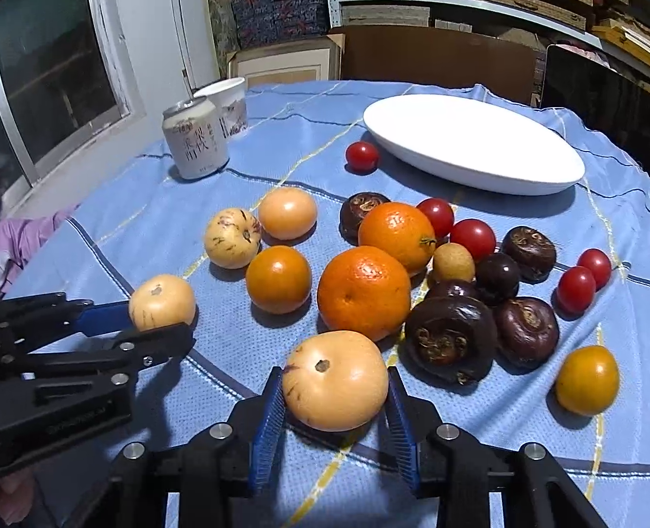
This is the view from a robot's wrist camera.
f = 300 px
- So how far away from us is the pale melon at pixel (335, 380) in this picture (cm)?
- I'd say 10.2 centimetres.
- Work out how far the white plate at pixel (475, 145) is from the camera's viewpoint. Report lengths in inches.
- The depth is 12.0 inches.
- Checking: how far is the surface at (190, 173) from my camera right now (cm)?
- That's 31.0 centimetres.
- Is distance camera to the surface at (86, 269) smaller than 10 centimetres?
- no
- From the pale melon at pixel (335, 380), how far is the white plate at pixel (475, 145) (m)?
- Estimated: 0.326 metres.
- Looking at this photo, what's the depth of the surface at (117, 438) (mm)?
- It's roughly 122 millimetres from the lens.
